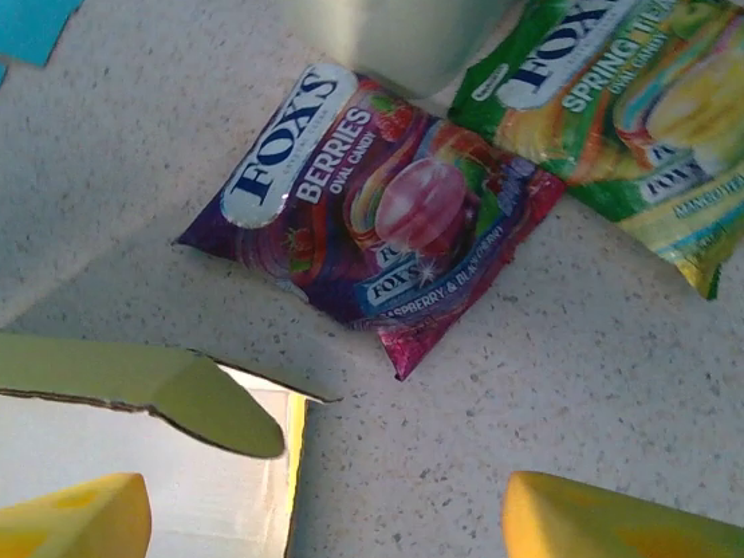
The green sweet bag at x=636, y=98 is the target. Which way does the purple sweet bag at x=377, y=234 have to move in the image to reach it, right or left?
right
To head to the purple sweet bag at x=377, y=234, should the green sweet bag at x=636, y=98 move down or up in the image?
down
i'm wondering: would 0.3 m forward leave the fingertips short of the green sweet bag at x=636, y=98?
no
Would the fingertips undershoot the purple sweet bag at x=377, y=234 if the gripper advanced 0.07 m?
yes
